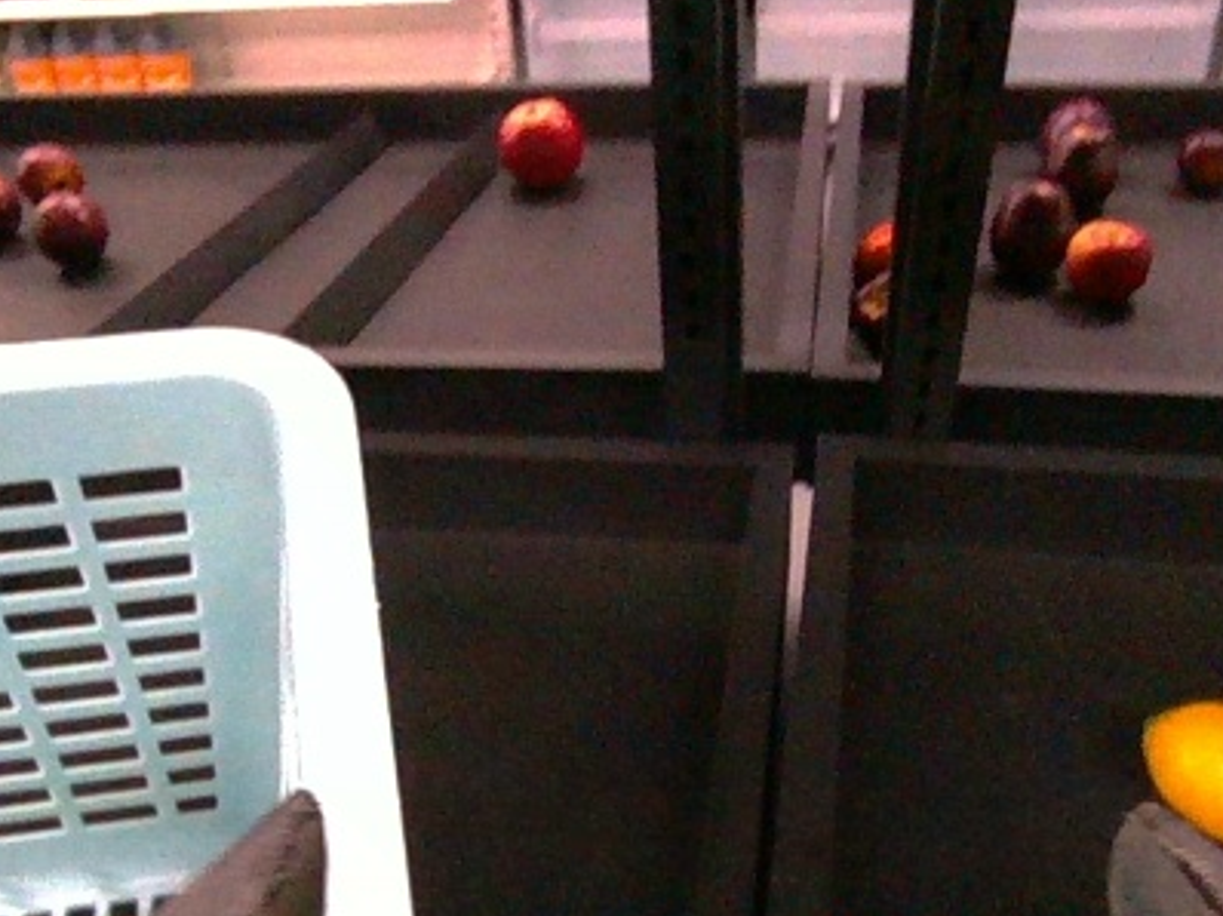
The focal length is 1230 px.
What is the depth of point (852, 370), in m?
0.924
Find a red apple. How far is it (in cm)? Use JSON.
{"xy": [539, 139], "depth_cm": 138.3}
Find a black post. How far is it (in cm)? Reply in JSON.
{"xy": [947, 182], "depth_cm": 76.7}
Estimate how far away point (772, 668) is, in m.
0.692
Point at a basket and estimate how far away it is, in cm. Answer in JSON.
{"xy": [7, 622], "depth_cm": 34.7}
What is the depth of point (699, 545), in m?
0.843
